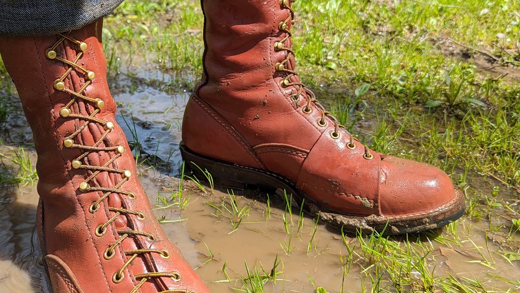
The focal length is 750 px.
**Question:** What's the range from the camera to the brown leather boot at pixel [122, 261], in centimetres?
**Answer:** 68.4 centimetres

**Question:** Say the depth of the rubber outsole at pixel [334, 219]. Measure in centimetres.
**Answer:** 84.7 centimetres

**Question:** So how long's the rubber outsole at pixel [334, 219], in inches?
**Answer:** 12.5 inches

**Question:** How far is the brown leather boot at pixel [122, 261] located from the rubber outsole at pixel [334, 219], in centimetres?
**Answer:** 27.6 centimetres

